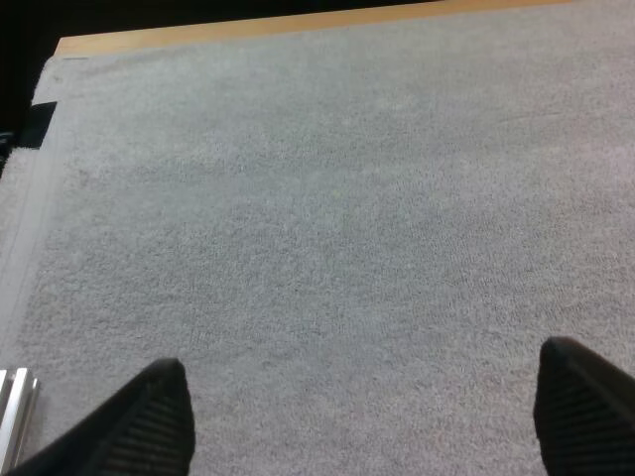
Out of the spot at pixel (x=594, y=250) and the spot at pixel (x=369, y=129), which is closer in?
The spot at pixel (x=594, y=250).
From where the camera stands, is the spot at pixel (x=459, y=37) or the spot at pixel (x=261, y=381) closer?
The spot at pixel (x=261, y=381).
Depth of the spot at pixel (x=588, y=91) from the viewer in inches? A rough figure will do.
20 inches.
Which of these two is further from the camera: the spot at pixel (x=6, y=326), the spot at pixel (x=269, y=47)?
The spot at pixel (x=269, y=47).
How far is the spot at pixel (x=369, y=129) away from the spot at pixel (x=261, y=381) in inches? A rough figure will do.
9 inches.
